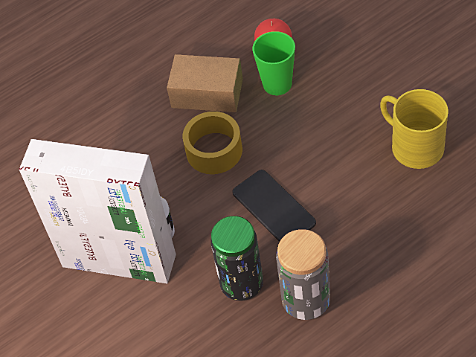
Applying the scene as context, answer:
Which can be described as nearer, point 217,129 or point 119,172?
point 119,172

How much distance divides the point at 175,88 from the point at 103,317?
0.420 metres

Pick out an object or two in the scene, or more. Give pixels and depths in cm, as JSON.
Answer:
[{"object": "jar", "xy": [236, 258], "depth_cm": 163.7}]

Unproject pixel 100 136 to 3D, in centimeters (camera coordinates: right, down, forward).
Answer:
(-23.9, -7.3, 195.2)

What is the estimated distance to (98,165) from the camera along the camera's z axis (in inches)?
61.87

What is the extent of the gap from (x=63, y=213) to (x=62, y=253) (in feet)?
0.421

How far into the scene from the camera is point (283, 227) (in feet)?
5.920

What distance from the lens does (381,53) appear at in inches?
78.66

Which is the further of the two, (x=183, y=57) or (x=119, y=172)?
(x=183, y=57)

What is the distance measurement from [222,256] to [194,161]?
27.6 centimetres

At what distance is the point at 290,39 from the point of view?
75.07 inches

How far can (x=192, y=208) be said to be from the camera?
72.85 inches

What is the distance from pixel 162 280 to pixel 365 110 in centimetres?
46.5

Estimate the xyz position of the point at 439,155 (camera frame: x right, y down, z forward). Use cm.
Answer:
(33.1, -3.8, 184.6)

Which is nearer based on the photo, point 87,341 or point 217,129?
point 87,341

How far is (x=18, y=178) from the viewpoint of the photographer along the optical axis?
191.7 centimetres

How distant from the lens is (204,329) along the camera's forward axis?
1725 mm

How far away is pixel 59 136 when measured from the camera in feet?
6.430
